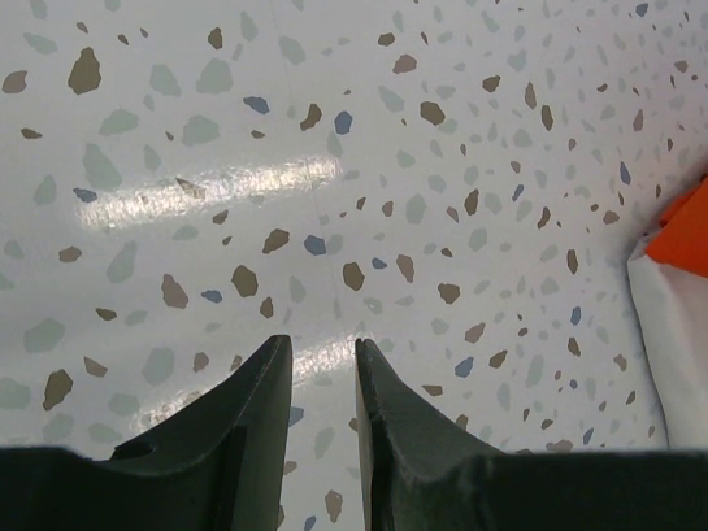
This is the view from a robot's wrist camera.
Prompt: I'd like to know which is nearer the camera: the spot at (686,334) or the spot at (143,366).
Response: spot at (143,366)

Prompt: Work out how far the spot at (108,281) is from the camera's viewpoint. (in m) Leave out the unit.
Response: 0.264

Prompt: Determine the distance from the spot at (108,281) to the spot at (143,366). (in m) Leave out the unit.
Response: 0.050

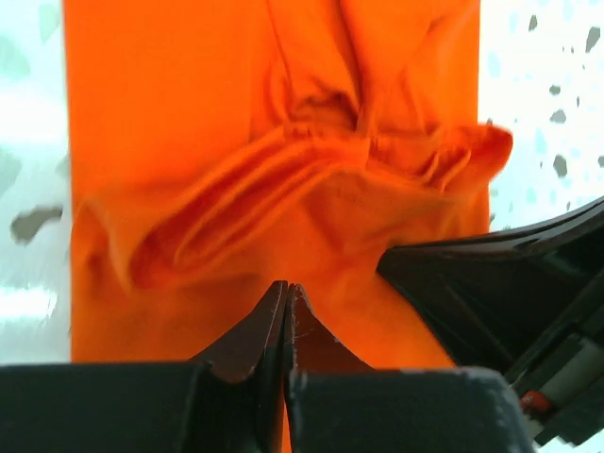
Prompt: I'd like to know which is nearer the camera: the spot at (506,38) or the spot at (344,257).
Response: spot at (344,257)

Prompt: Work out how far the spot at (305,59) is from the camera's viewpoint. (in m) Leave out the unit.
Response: 0.165

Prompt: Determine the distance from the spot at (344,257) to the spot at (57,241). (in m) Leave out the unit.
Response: 0.126

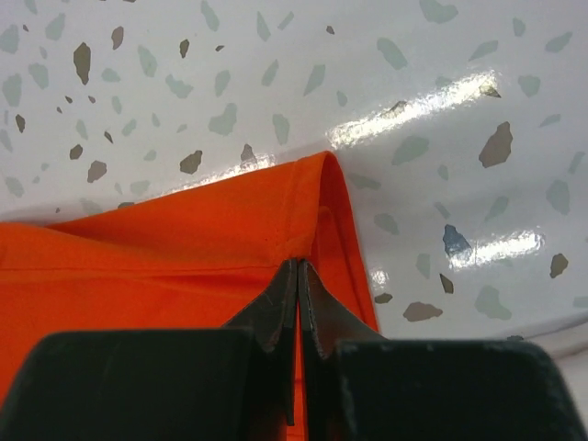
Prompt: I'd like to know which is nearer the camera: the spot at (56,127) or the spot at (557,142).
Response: spot at (557,142)

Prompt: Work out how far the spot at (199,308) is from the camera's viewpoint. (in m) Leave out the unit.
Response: 0.244

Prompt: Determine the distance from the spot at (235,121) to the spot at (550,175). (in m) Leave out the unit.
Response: 0.169

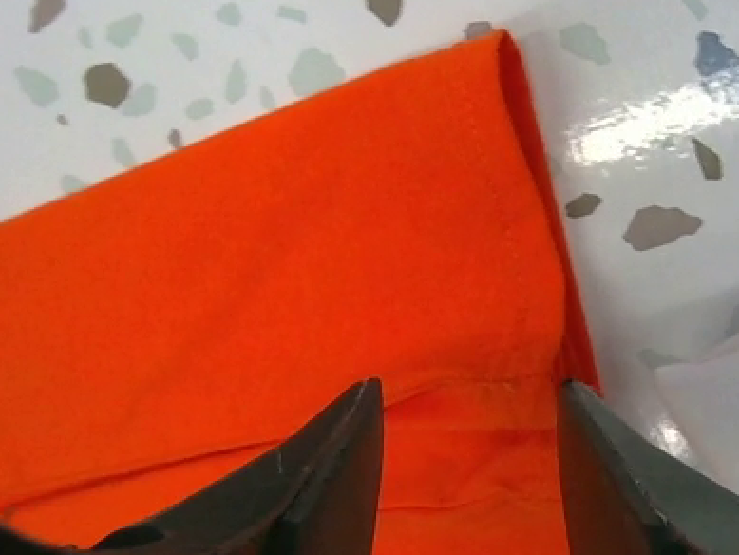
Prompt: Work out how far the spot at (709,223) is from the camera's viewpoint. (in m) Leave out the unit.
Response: 0.193

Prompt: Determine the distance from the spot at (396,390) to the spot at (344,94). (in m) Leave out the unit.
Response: 0.091

